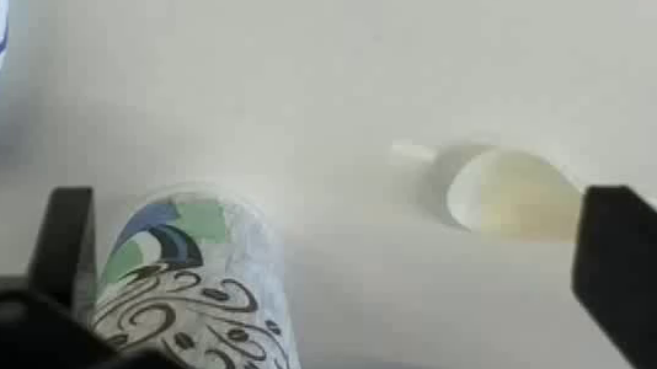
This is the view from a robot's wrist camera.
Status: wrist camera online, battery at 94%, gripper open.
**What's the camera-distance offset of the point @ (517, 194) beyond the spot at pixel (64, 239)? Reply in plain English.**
The depth of the point @ (517, 194) exceeds that of the spot at pixel (64, 239) by 20.5 cm.

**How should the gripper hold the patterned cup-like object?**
Gently, without squeezing its sides

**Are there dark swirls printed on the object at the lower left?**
Yes, it has dark swirls printed on it.

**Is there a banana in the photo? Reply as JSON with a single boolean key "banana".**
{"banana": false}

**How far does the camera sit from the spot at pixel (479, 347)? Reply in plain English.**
Measured from the camera, the spot at pixel (479, 347) is 38.2 cm away.

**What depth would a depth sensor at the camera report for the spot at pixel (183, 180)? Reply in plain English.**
From where the picture was taken, the spot at pixel (183, 180) is about 33.1 cm away.

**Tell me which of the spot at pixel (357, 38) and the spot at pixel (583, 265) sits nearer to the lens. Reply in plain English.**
In the depth comparison of the spot at pixel (357, 38) and the spot at pixel (583, 265), the closer one is the spot at pixel (583, 265).

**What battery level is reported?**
94%

